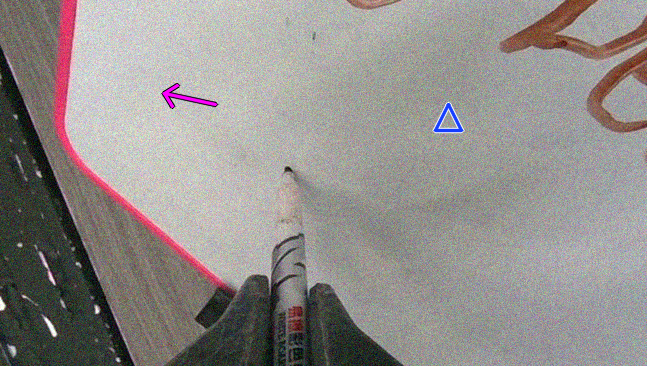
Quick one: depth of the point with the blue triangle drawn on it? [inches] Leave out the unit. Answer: 5.7
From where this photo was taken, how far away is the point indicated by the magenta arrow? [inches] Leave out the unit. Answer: 7.6
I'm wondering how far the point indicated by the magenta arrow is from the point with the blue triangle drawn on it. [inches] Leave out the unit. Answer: 4.2
